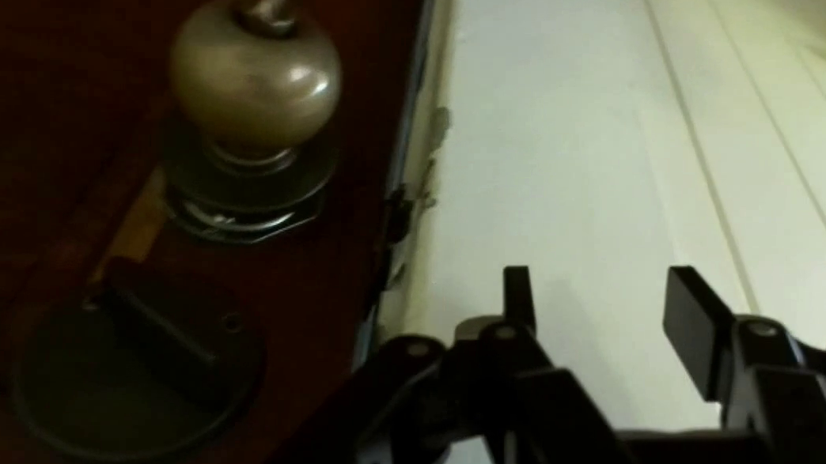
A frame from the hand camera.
how far and which way, in camera directions (left/right, up/down, forward/back), is the round dark lock plate at (139, 366) from the round knob at (255, 69)? (Unit: millimeters)
30 mm left; 92 mm down; 12 mm back
Is the gripper opening of 36 mm too narrow to fit around the round dark lock plate at (139, 366)?
Yes
